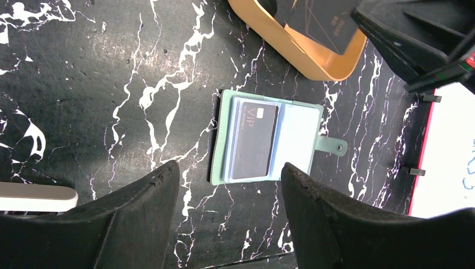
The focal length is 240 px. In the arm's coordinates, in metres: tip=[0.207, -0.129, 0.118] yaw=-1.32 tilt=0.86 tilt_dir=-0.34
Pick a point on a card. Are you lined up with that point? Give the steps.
Card: pixel (257, 120)
Where the gripper would land if lowered straight down: (172, 137)
Gap right in the image ≈ 0.093 m
Gap up in the image ≈ 0.011 m
Image right, in the arm's axes = (cos(yaw), sin(yaw)) = (cos(-1.32), sin(-1.32)) = (0.248, -0.969)
Image up, in the arm's axes = (-sin(yaw), cos(yaw)) = (0.969, 0.248)
Move = gap right × image right + gap up × image up = 0.093 × (0.248, -0.969) + 0.011 × (0.969, 0.248) = (0.034, -0.087) m
New position = tip + move = (0.207, -0.129) + (0.034, -0.087) = (0.241, -0.216) m
Distance to move = √(0.034² + (-0.087)²) = 0.093 m
Lined up (within 0.02 m)? 0.093 ≥ 0.02, so no
